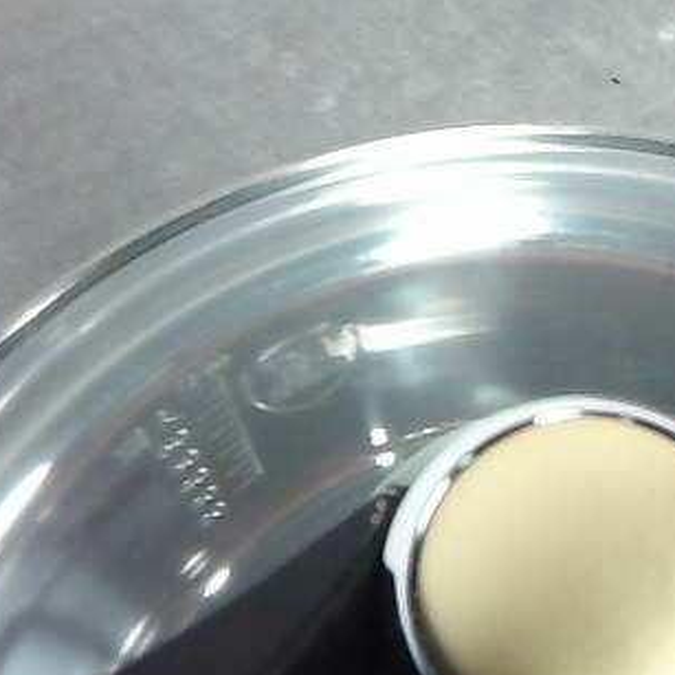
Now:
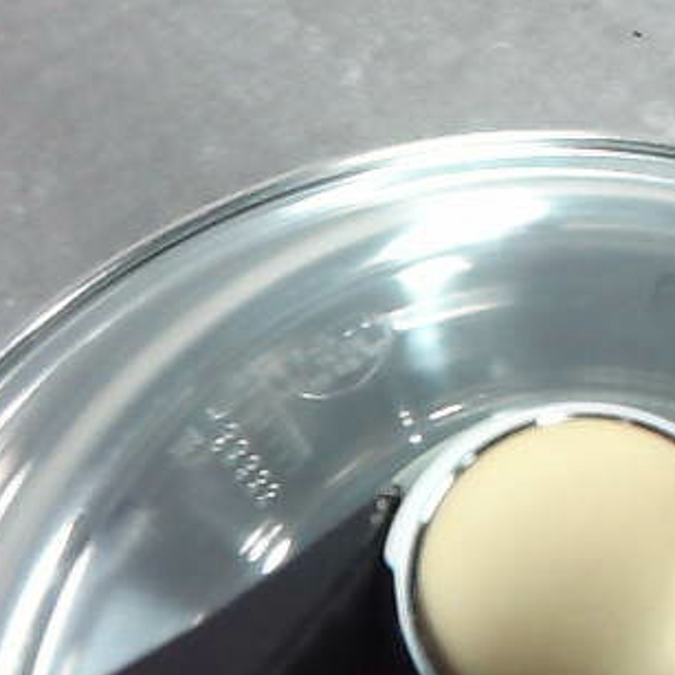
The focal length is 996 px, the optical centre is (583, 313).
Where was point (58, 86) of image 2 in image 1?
[19, 94]
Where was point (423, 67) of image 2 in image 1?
[399, 98]
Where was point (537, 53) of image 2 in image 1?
[515, 93]
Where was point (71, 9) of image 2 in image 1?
[40, 19]
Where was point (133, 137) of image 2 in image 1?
[93, 149]
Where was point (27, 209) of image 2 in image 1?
out of view
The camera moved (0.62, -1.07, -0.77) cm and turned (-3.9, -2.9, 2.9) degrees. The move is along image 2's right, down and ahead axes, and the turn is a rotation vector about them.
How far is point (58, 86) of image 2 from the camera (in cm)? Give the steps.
Match in image 1: (19, 94)
Lens distortion: small
Without the rotation = (19, 94) rotated by (3.9, 2.9, -2.9) degrees = (64, 56)
Disparity in y = 56 - 86 = -30 px
Pixels from centre = 56 - 313 = -257 px
Depth = (focal length * move down - pixels from centre * move ahead) / disparity = (996 * (-1.07) - (-257) * (-0.77)) / (-30) = (-1065.72 - 197.89) / (-30) = -1263.61 / (-30) = 42.1 cm
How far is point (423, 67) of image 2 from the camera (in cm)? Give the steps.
Match in image 1: (399, 98)
Lens distortion: small
Without the rotation = (399, 98) rotated by (3.9, 2.9, -2.9) degrees = (436, 36)
Disparity in y = 36 - 67 = -31 px
Pixels from centre = 36 - 313 = -277 px
Depth = (focal length * move down - pixels from centre * move ahead) / disparity = (996 * (-1.07) - (-277) * (-0.77)) / (-31) = (-1065.72 - 213.29) / (-31) = -1279.01 / (-31) = 41.3 cm
